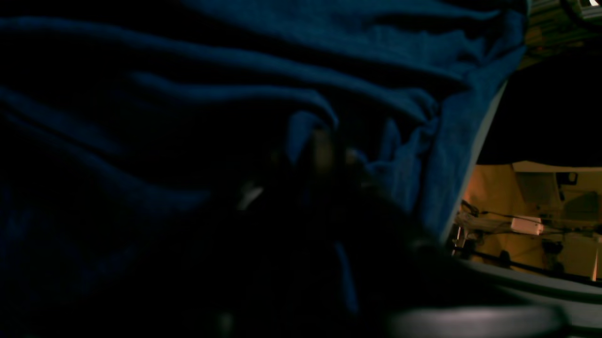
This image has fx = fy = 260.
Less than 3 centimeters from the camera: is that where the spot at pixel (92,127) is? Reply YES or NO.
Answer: NO
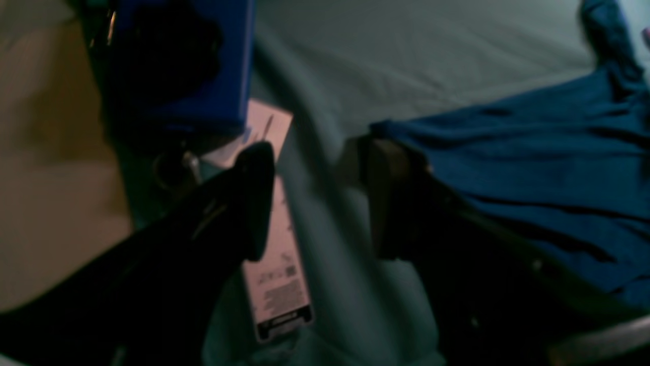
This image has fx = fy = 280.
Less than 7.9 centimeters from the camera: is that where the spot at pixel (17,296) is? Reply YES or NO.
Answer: NO
